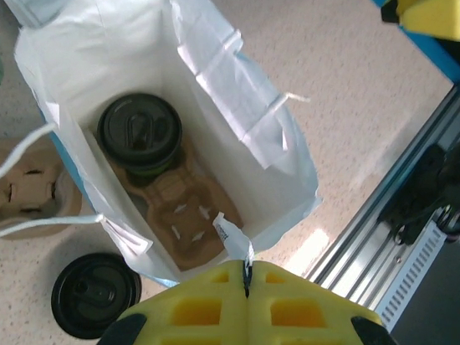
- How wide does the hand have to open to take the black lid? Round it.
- About 4 inches across.
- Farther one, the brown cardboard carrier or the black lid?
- The brown cardboard carrier.
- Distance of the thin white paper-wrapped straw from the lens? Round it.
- It's roughly 4 inches from the lens.
